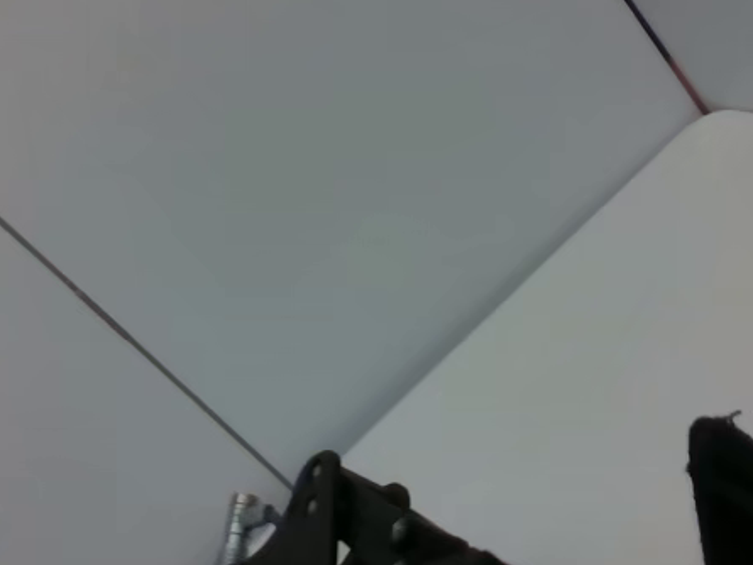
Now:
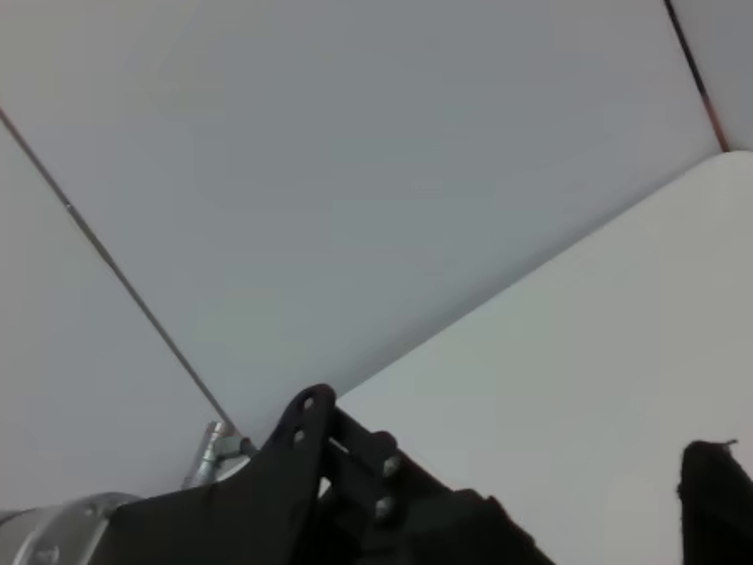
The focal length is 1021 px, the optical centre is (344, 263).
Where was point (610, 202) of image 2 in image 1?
[601, 185]
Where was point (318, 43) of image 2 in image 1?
[286, 89]
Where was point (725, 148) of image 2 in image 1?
[704, 111]
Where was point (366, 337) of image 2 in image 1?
[389, 362]
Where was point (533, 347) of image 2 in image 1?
[551, 343]
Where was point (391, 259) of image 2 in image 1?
[398, 282]
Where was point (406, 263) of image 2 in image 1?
[414, 283]
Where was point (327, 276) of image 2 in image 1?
[339, 311]
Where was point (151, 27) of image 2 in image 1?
[122, 107]
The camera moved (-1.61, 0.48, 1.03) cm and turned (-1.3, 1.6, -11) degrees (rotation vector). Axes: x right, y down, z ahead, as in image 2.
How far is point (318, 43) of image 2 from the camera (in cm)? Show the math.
Match in image 1: (286, 89)
Lens distortion: small
With the camera's turn undone = (286, 89) rotated by (1.3, -1.6, 11) degrees = (294, 54)
Parallax in x = 294 - 318 = -24 px
Pixels from centre = 294 - 344 = -50 px
Depth = (focal length * move right - pixels from centre * move ahead) / parallax = (1021 * (-1.61) - (-50) * 1.03) / (-24) = (-1643.81 - (-51.5)) / (-24) = -1592.31 / (-24) = 66.3 cm
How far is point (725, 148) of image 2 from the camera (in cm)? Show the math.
Match in image 1: (704, 111)
Lens distortion: small
With the camera's turn undone = (704, 111) rotated by (1.3, -1.6, 11) degrees = (698, 157)
Parallax in x = 698 - 725 = -27 px
Pixels from centre = 698 - 344 = 354 px
Depth = (focal length * move right - pixels from centre * move ahead) / parallax = (1021 * (-1.61) - 354 * 1.03) / (-27) = (-1643.81 - 364.62) / (-27) = -2008.43 / (-27) = 74.4 cm
